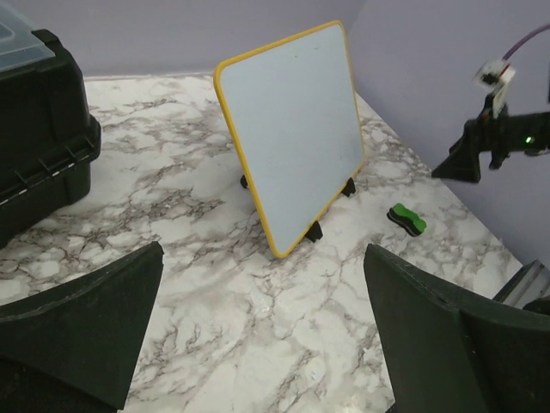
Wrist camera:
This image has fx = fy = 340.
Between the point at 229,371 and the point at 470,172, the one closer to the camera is the point at 229,371.
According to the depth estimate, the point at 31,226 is 42.2 centimeters from the camera.
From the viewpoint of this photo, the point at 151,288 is 13.5 centimeters away.
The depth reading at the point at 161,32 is 63.7 centimeters.
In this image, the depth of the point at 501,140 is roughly 50.0 centimeters.
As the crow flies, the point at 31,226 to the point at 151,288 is 38.8 centimeters.
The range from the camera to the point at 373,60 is 91.6 centimeters.
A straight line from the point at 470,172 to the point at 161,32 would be 60.6 centimeters long.
